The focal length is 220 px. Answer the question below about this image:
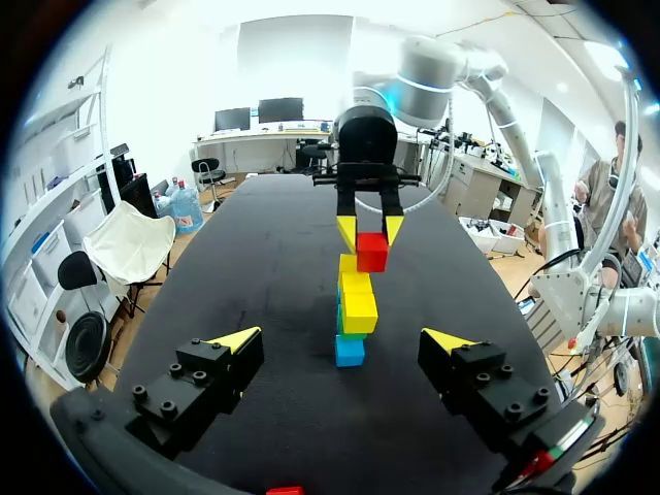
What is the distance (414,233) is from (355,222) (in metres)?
0.310

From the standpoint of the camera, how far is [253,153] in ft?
9.632

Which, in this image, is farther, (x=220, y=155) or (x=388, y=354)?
(x=220, y=155)

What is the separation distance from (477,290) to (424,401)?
25.0 centimetres

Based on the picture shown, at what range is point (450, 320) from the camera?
301 mm

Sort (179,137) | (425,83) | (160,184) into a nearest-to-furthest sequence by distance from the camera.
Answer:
(425,83) → (160,184) → (179,137)

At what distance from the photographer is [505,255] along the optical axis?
1.845m

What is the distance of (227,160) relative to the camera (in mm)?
2957

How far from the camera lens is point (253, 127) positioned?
2662mm

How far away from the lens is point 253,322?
0.277 metres

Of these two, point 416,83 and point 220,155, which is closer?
point 416,83

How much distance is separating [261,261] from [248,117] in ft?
10.322

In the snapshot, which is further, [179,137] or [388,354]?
[179,137]

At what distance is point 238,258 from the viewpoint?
38.1 centimetres

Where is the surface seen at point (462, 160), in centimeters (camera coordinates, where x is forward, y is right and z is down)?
(173.4, 119.0, -89.5)

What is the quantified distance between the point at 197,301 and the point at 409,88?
1.514 feet

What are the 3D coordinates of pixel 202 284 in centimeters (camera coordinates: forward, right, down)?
(31.9, -23.7, 5.5)

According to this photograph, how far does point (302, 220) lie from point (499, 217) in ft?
7.932

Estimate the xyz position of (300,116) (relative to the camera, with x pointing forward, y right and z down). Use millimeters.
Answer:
(2532, -542, -1875)

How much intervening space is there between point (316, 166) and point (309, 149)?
0.272 metres

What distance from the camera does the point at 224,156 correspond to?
9.539 ft

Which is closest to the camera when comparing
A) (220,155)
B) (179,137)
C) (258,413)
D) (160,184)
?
(258,413)

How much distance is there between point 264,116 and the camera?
2.467 meters
